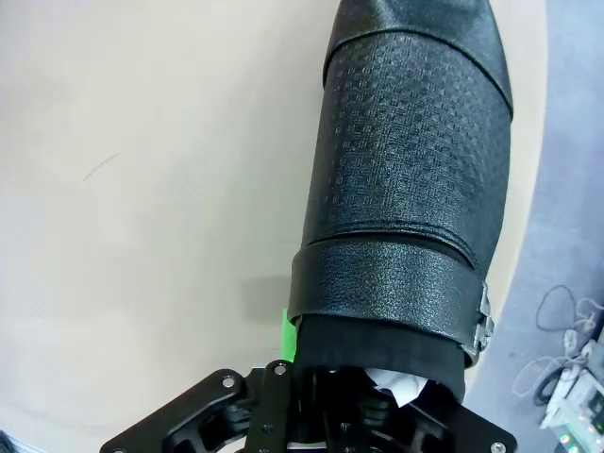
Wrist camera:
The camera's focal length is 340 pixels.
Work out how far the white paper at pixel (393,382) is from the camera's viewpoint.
approx. 0.085 m
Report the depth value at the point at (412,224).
approx. 0.088 m
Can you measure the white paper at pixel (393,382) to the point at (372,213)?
approx. 0.047 m
